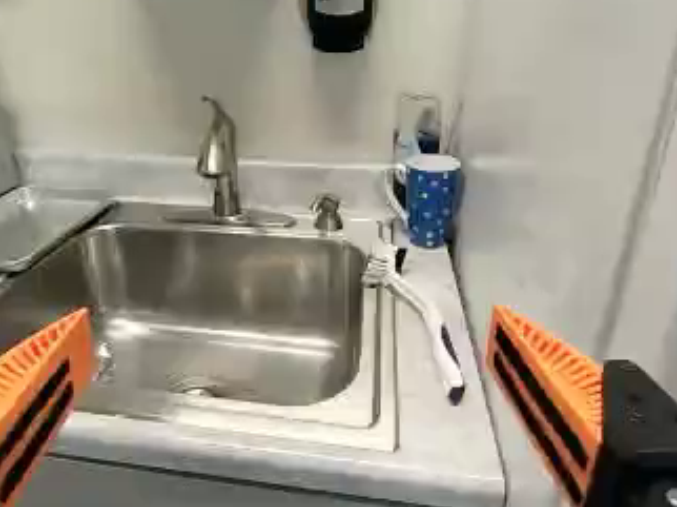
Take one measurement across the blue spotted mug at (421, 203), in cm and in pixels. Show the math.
True span ≈ 14.9 cm
Opposite edges: (421, 154), (421, 245)
Span in the image = 245 - 154 = 91 px
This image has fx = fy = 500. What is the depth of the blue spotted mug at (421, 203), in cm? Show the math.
Distance = focal length × true span / span in the image = 500 × 14.9 / 91 = 81.9 cm
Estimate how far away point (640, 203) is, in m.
0.248
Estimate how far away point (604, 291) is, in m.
0.279
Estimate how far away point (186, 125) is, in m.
1.003
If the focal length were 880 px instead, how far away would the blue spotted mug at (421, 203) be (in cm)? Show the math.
Distance = focal length × true span / span in the image = 880 × 14.9 / 91 = 144.1 cm
